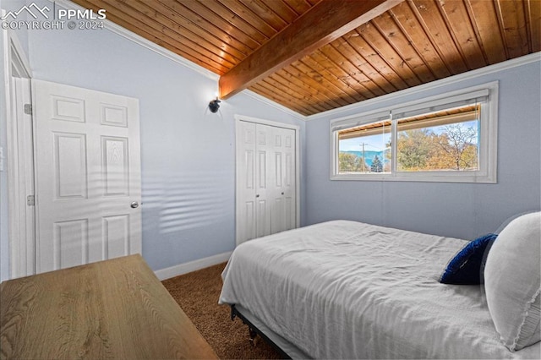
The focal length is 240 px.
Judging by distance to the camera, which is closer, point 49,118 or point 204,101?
point 49,118

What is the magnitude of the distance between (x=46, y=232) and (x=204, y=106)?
6.82 feet

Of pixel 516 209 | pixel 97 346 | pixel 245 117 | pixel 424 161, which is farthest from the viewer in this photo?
pixel 245 117

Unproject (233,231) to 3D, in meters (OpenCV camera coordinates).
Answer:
(-0.53, 0.74, 3.44)

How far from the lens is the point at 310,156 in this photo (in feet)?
14.1

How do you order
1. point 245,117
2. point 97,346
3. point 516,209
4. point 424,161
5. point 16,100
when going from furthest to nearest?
1. point 245,117
2. point 424,161
3. point 516,209
4. point 16,100
5. point 97,346

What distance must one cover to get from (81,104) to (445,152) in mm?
3843

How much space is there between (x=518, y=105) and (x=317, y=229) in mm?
2240

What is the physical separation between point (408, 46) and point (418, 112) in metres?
0.91

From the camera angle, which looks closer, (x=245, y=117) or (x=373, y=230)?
(x=373, y=230)

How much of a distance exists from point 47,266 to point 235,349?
180cm

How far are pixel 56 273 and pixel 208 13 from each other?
2.23m

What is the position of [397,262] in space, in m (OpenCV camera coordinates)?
(0.77, 0.50, 1.45)

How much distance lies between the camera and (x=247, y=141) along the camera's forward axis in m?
3.58

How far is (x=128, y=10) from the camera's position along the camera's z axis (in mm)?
2209

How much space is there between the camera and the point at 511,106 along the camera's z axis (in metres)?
2.29

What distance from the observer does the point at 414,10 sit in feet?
6.19

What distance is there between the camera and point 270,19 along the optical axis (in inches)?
85.4

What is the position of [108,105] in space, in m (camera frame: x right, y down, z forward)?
(-1.61, -0.75, 2.38)

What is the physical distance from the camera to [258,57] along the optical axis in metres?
2.55

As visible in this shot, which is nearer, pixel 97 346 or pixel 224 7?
pixel 97 346

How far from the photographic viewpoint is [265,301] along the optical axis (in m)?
1.47

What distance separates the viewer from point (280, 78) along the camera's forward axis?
3131 millimetres
